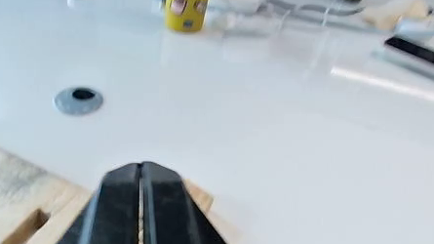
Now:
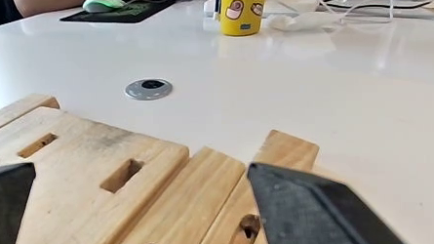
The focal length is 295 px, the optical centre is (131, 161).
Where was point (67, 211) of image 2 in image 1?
out of view
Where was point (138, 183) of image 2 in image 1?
[39, 243]
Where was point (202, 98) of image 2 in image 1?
[130, 115]
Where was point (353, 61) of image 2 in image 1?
[278, 80]
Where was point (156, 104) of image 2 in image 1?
[84, 123]
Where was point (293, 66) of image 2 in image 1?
[222, 81]
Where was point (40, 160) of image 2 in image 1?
out of view
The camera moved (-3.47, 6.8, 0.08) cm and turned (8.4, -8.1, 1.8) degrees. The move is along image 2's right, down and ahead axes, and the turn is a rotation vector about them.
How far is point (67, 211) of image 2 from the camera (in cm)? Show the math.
Same point in image 1: out of view, so can't triangulate
Depth: about 17.4 cm
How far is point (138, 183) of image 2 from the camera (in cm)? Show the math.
Same point in image 1: (39, 243)
Lens distortion: small
Corrected for the turn = (39, 243) rotated by (-8.4, 8.1, -1.8) degrees = (83, 291)
Parallax in y = 291 - 183 = 108 px
Pixels from centre = 291 - 161 = 130 px
Depth = (focal length * move down - pixels from centre * move ahead) / parallax = (295 * 6.8 - 130 * 0.08) / 108 = (2006 - 10.4) / 108 = 1995.6 / 108 = 18.5 cm
